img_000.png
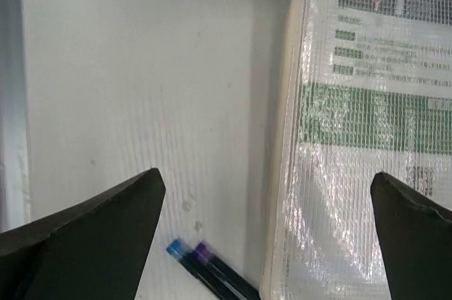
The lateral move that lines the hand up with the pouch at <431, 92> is 10.9 cm to the right.
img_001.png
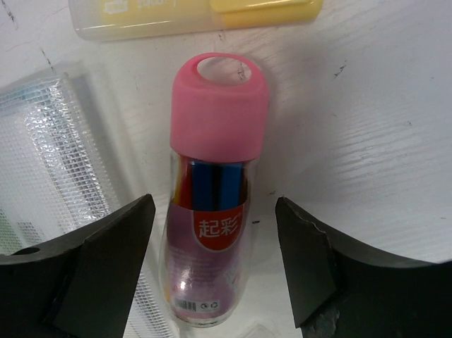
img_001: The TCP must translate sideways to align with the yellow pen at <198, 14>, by 0.6 cm to the left.
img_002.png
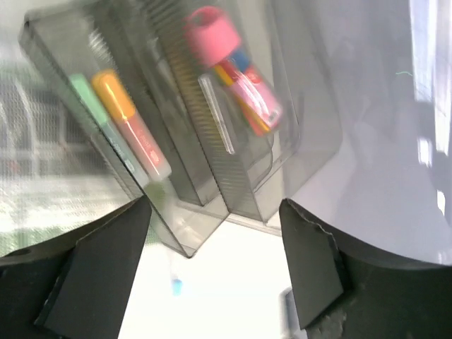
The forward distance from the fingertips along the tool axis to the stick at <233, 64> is 15.4 cm.
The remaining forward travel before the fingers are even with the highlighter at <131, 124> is 12.6 cm.
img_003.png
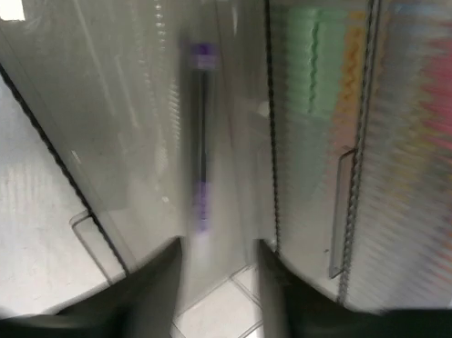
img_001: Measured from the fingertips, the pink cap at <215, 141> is 4.9 cm away.
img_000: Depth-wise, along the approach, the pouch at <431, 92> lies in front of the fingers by 11.5 cm.
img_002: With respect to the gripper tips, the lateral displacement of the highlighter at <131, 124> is 8.8 cm to the left.
